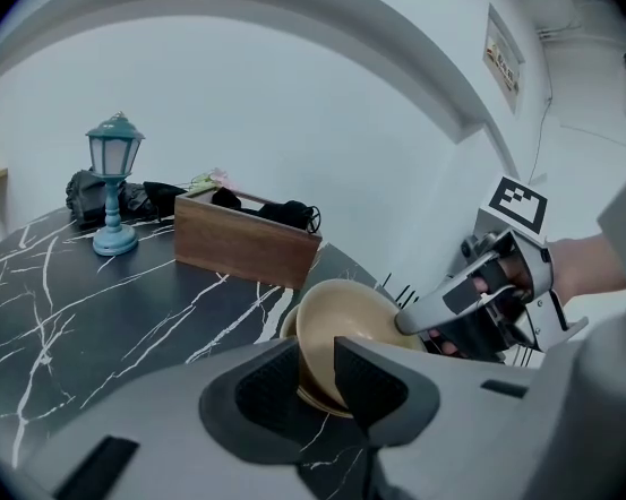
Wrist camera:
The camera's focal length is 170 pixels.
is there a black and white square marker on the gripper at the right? yes, there's a square marker with a black and white pattern on it.
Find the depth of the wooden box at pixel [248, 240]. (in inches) 8.4
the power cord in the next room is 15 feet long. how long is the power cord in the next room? 15 feet
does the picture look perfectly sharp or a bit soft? it looks a bit soft, without much fine detail.
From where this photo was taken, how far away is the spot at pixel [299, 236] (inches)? 8.7
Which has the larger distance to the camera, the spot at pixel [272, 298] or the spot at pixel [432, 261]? spot at pixel [432, 261]
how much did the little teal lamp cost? can't tell from a photo
